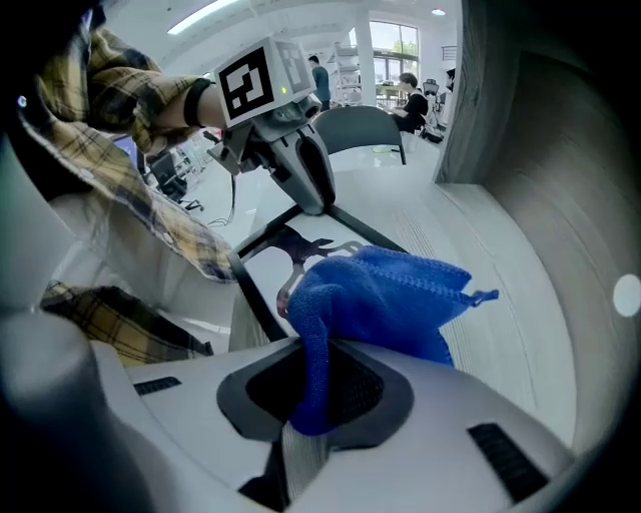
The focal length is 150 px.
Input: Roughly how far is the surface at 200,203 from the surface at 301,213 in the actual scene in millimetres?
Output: 2817
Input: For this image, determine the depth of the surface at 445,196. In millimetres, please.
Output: 199
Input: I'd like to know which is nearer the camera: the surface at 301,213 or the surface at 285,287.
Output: surface at 285,287
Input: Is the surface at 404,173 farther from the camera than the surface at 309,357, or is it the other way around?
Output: surface at 404,173
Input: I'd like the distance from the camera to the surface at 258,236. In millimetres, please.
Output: 190
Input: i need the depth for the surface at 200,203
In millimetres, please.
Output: 2036
